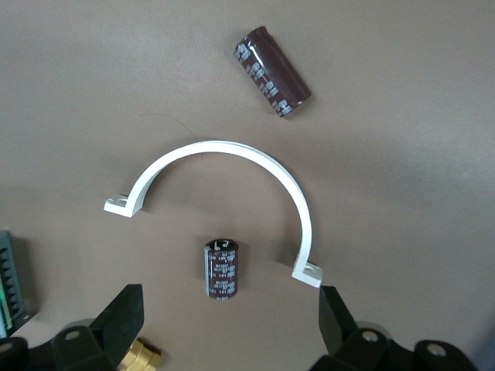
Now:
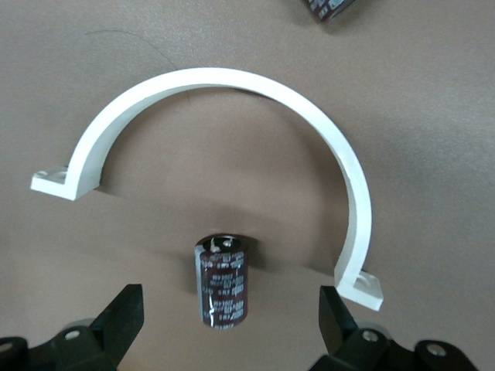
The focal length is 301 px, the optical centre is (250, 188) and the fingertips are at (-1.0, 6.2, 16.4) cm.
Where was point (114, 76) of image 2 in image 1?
[157, 141]
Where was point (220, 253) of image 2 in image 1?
[220, 250]
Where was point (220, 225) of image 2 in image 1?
[220, 233]
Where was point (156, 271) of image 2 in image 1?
[177, 263]
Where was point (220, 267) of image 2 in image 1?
[220, 259]
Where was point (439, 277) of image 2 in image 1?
[362, 268]
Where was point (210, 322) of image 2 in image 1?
[213, 295]
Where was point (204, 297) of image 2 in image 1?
[210, 278]
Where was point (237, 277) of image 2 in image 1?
[230, 266]
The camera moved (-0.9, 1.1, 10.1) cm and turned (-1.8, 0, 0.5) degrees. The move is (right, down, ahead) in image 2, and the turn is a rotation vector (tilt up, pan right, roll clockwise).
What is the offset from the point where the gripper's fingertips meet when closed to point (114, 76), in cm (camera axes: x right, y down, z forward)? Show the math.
Match in image 1: (157, 141)
Lens distortion: small
With the camera's turn undone = (157, 141) rotated by (1.8, 0, -0.5) degrees = (156, 132)
Disparity in y = 132 − 76 = 56 px
Pixels from centre = 132 − 188 = -56 px
Depth = (focal length × move down − pixels from centre × move ahead) / disparity = (301 × 1.1 − (-56) × 10.1) / 56 = (331.1 − (-565.6)) / 56 = 896.7 / 56 = 16.0 cm
Right of the camera = (x − centre x) × depth / focal length = (114 − 250) × 16.0 / 301 = -7.2 cm
Down from the camera = (y − centre y) × depth / focal length = (76 − 188) × 16.0 / 301 = -6.0 cm
From the fingertips = (right, down, depth) − fingertips = (-7.2, -6.0, 16.0) − (-1.0, 6.2, 16.4) = (-6.2, -12.2, -0.4) cm
Between the fingers? no
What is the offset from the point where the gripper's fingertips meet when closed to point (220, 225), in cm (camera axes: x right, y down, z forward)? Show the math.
Match in image 1: (220, 233)
Lens distortion: small
With the camera's turn undone = (220, 233) rotated by (1.8, 0, -0.5) degrees = (220, 224)
Disparity in y = 224 − 225 = -1 px, too small to triangulate
Depth by eye ≈ 18.2 cm
Right of the camera = (x − centre x) × depth / focal length = (220 − 250) × 18.2 / 301 = -1.8 cm
Down from the camera = (y − centre y) × depth / focal length = (225 − 188) × 18.2 / 301 = 2.2 cm
From the fingertips = (right, down, depth) − fingertips = (-1.8, 2.2, 18.2) − (-1.0, 6.2, 16.4) = (-0.8, -4.0, 1.8) cm
Between the fingers? no
